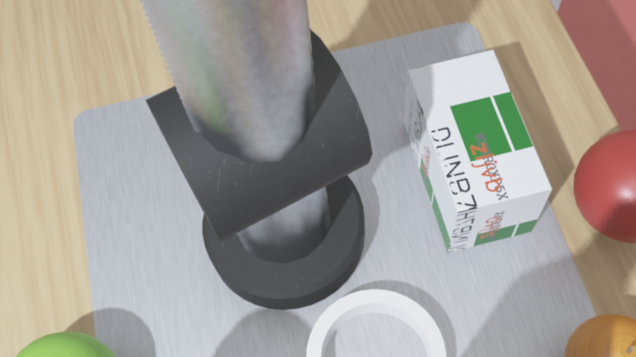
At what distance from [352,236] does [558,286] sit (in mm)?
158

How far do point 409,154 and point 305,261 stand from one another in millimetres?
136

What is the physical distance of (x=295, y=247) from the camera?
530 millimetres

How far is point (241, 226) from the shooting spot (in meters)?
0.435

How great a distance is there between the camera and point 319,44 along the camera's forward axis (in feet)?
1.382

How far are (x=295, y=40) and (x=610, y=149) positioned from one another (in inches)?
11.74

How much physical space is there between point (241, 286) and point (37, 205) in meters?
0.199

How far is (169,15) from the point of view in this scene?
0.294 metres

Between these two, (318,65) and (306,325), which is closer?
(318,65)

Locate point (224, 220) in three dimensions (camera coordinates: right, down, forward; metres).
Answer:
(-0.051, 0.023, 0.418)

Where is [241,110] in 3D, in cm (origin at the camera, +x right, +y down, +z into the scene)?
(-3.6, -3.2, 35.7)

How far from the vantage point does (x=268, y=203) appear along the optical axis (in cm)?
42.6

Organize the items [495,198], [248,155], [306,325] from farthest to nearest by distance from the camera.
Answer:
[306,325]
[495,198]
[248,155]

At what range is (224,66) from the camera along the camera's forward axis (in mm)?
321

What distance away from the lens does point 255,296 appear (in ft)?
1.799

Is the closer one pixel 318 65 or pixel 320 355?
pixel 318 65

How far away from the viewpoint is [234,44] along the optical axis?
309 mm

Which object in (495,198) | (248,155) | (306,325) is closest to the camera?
(248,155)

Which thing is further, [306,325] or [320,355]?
[306,325]

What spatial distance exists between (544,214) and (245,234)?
23.6 cm

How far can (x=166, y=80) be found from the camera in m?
0.672

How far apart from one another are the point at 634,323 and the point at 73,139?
1.507 ft

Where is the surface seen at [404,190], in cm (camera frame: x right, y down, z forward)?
(6.9, 0.9, 60.8)
